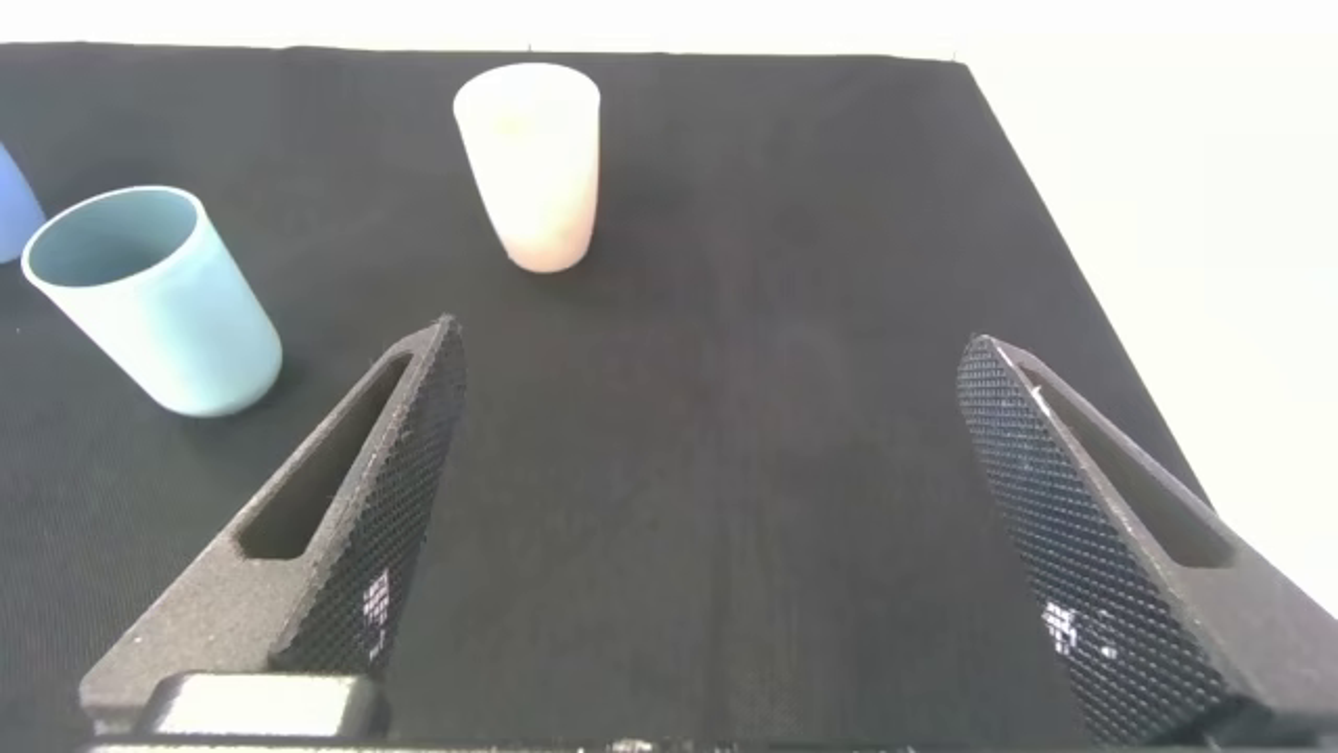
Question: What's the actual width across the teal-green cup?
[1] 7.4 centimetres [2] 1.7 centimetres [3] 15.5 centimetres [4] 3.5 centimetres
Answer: 1

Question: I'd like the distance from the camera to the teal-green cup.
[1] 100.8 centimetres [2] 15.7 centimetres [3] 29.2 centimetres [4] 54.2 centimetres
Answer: 3

